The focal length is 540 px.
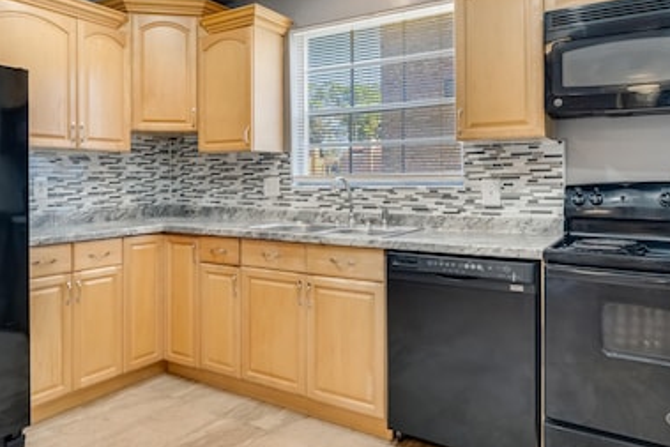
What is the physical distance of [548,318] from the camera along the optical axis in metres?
2.09

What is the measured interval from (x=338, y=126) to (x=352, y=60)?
1.34 feet

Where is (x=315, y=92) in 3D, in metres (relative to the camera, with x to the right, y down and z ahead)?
(-0.13, -0.85, 3.41)

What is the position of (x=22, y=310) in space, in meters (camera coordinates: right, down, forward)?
(-1.36, 0.37, 2.28)

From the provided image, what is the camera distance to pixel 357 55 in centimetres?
322

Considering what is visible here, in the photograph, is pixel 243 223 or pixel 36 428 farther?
pixel 243 223

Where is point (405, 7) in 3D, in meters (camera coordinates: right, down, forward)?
(0.39, -1.21, 2.96)

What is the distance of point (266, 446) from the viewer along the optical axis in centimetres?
249

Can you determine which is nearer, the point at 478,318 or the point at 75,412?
the point at 478,318

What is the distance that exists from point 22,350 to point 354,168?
78.2 inches

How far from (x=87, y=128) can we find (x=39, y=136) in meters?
0.30

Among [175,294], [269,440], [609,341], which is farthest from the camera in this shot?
[175,294]

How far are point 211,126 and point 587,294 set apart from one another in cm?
229

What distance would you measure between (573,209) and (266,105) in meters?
1.81

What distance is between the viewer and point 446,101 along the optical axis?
9.69 feet

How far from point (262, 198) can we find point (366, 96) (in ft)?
3.15

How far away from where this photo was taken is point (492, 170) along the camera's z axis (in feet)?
9.12

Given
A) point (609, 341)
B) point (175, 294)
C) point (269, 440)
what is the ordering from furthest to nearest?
point (175, 294) → point (269, 440) → point (609, 341)

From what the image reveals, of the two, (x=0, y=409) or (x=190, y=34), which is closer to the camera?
(x=0, y=409)

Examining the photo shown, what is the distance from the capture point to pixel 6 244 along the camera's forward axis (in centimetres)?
218

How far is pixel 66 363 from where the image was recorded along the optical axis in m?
2.66

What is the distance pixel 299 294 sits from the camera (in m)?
2.71

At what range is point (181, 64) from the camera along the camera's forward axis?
3297 mm
